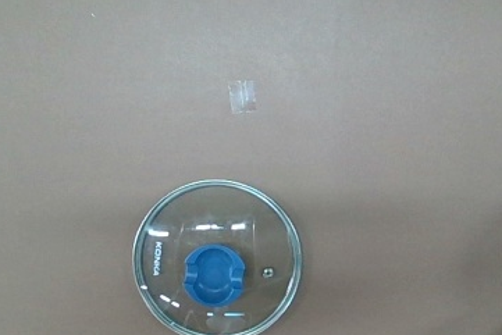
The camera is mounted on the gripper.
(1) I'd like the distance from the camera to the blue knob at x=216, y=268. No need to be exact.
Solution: 0.50 m
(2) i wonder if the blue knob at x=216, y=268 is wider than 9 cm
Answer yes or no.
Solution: no
